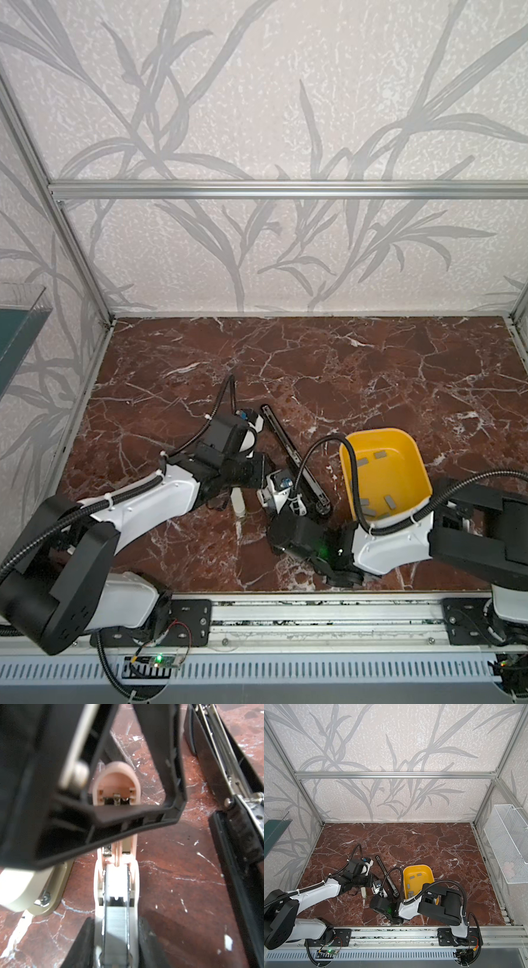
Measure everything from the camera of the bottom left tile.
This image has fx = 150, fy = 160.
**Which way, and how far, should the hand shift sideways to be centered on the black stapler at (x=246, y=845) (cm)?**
8.4 right

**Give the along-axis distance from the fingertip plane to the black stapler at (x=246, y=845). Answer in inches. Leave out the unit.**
0.7

